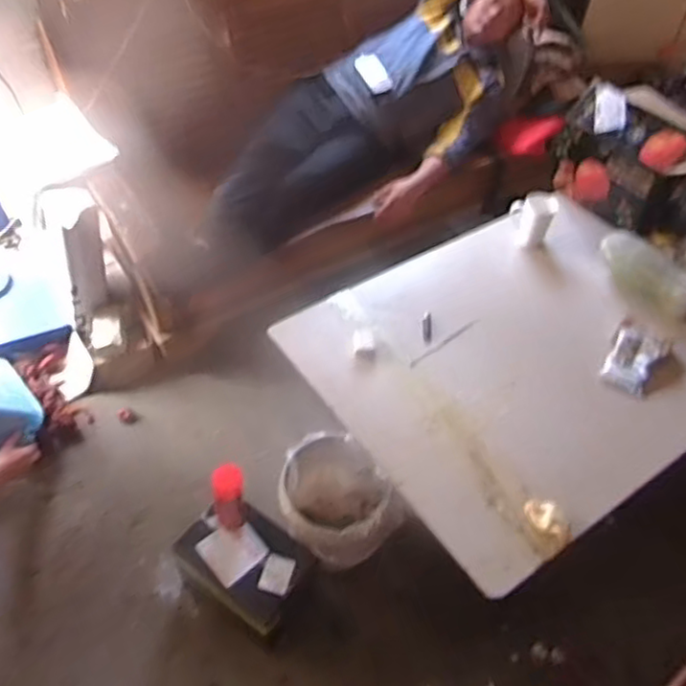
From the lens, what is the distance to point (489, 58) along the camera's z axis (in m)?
2.130

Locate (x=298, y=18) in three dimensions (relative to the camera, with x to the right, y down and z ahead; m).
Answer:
(-0.145, -1.058, 2.150)

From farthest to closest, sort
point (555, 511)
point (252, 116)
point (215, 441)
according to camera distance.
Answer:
point (252, 116) > point (215, 441) > point (555, 511)

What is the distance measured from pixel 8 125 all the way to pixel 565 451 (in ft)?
5.836

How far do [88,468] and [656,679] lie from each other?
4.913ft

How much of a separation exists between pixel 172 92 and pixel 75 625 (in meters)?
1.510

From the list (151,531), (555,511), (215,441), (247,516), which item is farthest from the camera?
(215,441)

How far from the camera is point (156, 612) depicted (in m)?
1.517

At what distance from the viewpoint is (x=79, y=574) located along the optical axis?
157.5cm

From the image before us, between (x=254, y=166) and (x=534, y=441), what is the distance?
1073 mm

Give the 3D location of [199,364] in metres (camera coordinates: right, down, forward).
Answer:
(-0.426, 0.064, 1.962)

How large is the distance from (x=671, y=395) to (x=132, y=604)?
53.10 inches

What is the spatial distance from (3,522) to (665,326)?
68.14 inches

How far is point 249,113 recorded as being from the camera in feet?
6.996

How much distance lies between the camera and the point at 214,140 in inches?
83.40

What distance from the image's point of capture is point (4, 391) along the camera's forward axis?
1.697 metres

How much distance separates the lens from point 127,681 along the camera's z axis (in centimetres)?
140.4

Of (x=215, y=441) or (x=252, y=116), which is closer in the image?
(x=215, y=441)

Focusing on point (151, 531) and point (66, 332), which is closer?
point (151, 531)

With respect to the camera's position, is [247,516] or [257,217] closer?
[247,516]

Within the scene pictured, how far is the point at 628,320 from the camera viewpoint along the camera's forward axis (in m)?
1.599

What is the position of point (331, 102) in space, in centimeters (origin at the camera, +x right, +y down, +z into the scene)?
(-3.4, -73.3, 201.4)

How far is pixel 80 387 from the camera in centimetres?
188.0
